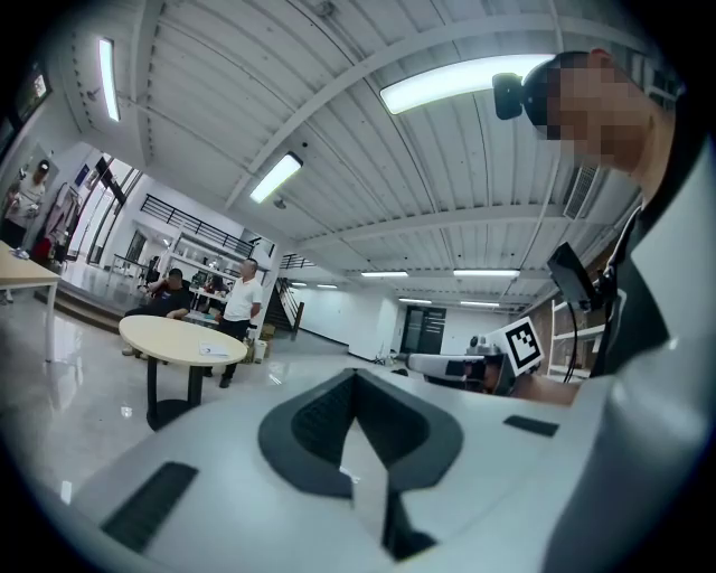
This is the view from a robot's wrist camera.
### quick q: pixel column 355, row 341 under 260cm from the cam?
no

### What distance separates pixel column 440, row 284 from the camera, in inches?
About 192.0in from the camera.

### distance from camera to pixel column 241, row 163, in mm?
Looks like 1816mm.

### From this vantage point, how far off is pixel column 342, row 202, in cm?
242.1cm or so.

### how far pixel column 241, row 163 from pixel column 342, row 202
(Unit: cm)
About 162.4cm.

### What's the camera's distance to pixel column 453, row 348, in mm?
It's roughly 5328mm from the lens.

